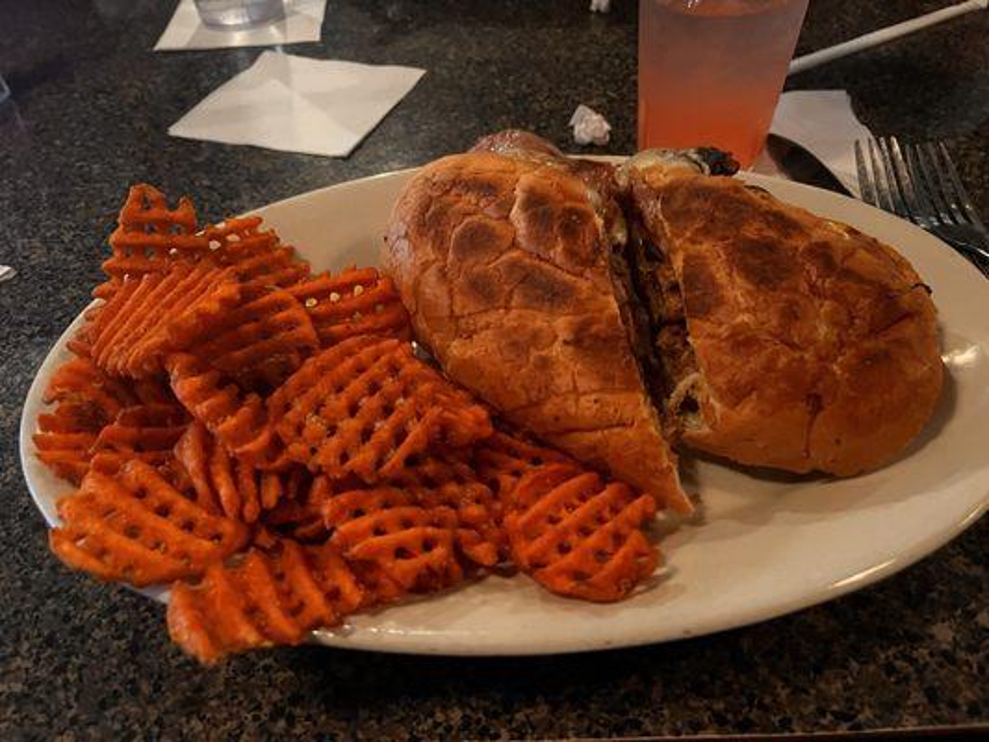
**Question:** How far is the sandwich half at (535, 299) from where the picture was taken? Give it in centimetres.
**Answer:** 37.1 centimeters.

**Question:** How far is the point at (336, 485) from where the picture was taken? Give it in centimetres.
**Answer:** 34.9 centimeters.

**Question:** How far is the sweet potato waffle fries from where the picture was taken? Give it in centimetres.
**Answer:** 34.4 centimeters.

**Question:** How far is the paper napkin on table at (299, 104) from where the picture was taken? Give it in centimetres.
**Answer:** 63.3 centimeters.

